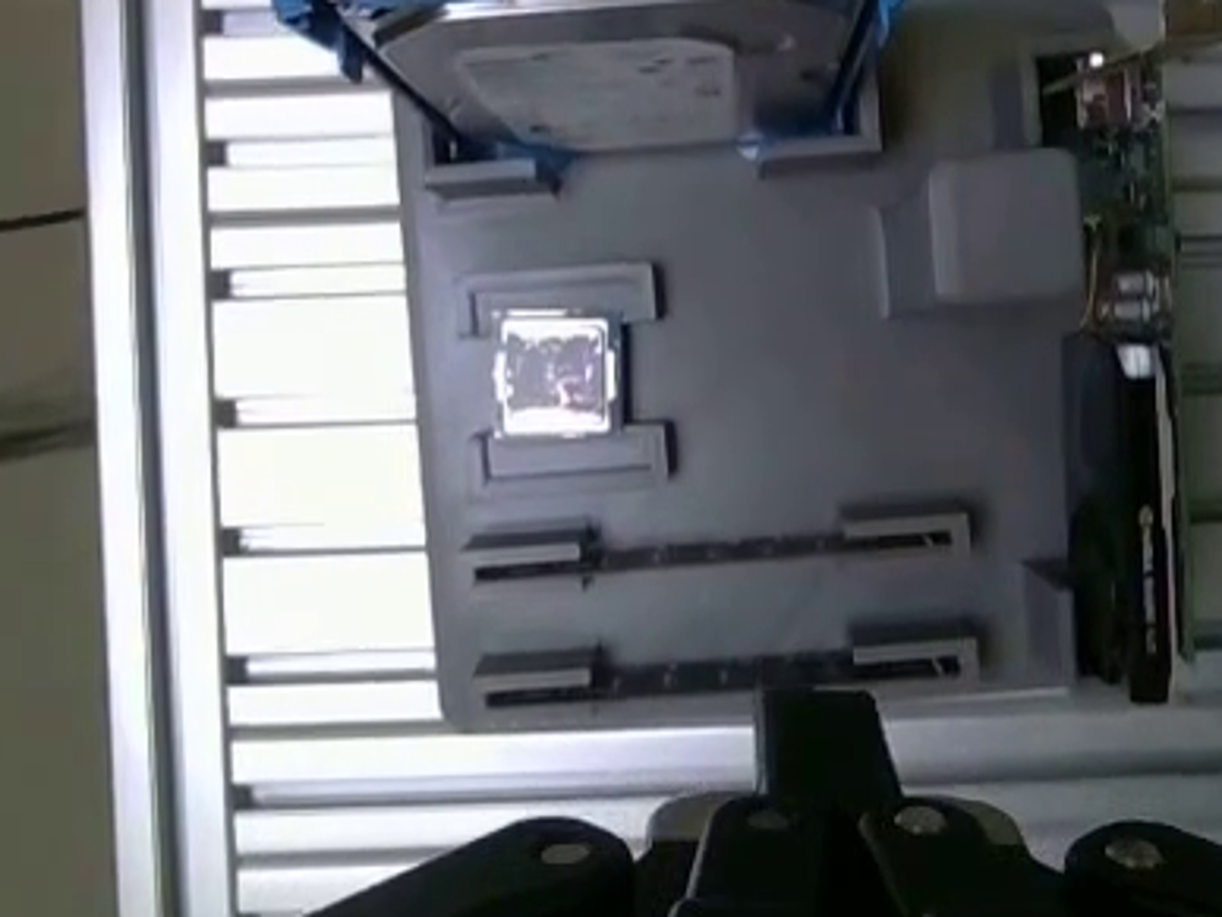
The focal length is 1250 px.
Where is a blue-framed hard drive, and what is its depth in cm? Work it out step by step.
Pixel: (590, 26)
Edges: (296, 31), (900, 9)
Span in the image = sqrt((900 - 296)^2 + (31 - 9)^2) = 604 px
Physical span ≈ 11.6 cm
Depth = focal length * physical span / span in the image = 1250 * 11.6 / 604 = 24.0 cm
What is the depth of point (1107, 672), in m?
0.324
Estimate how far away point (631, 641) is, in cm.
37.1
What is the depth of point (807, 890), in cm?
9.7
